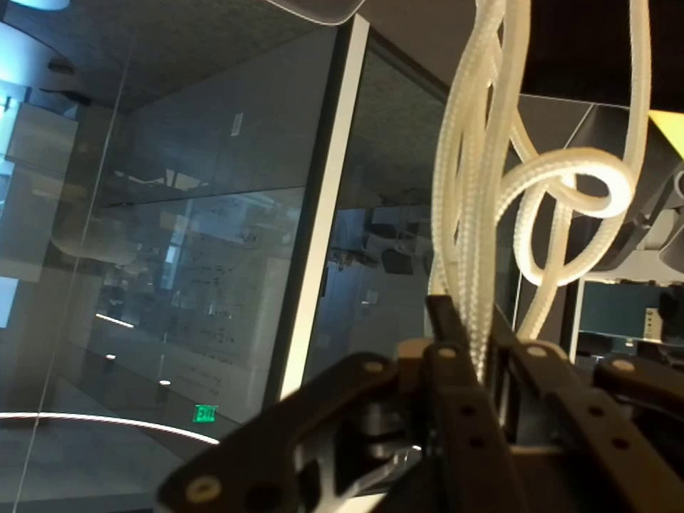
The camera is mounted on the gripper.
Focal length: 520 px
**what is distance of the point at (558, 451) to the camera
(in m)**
0.10 m

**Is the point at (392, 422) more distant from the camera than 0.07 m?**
yes

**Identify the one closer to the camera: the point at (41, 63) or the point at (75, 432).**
the point at (41, 63)

